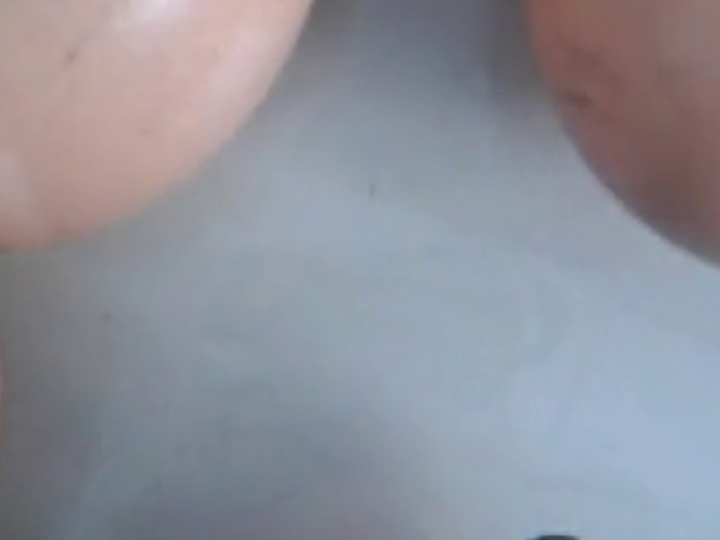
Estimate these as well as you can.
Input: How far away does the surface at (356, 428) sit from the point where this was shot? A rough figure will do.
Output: 5 inches
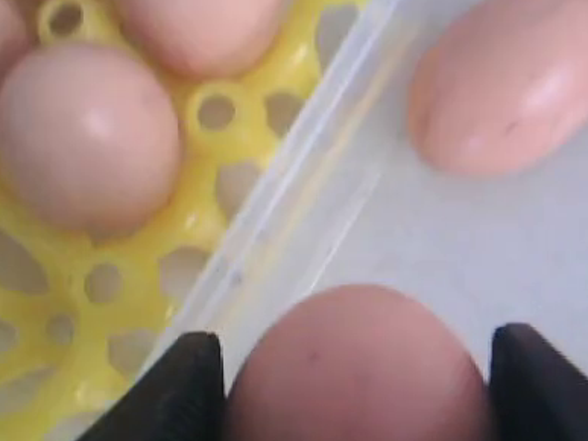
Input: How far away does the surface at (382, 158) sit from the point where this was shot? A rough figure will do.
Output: 9 inches
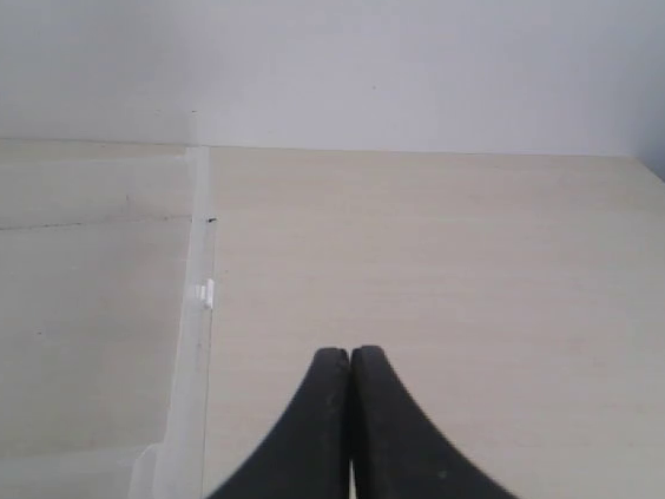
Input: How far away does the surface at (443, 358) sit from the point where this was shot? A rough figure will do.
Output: 16 inches
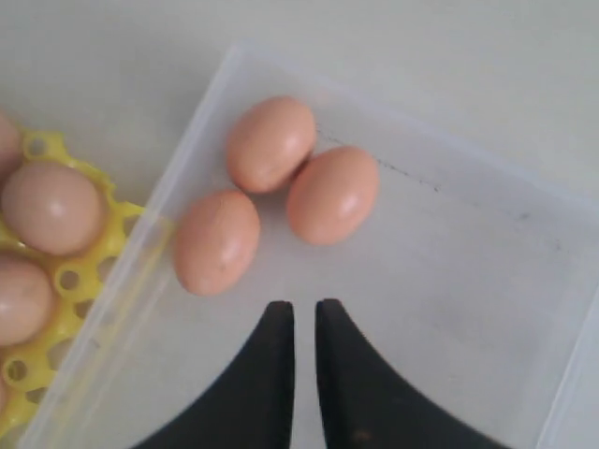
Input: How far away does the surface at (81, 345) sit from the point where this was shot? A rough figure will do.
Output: 10 inches
